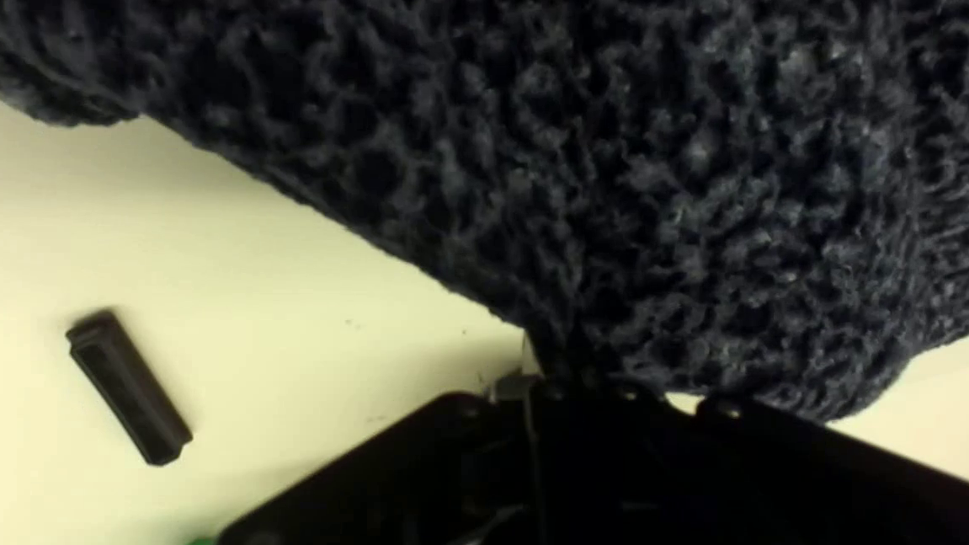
[request] Estimate depth: the small black block. Give it in centimetres. Tell me briefly.
[reply] I'd estimate 25.7 centimeters.
[request] How long is the small black block from one end to the other? Give it in centimetres. Tell me briefly.
[reply] It's about 7.1 centimeters long.
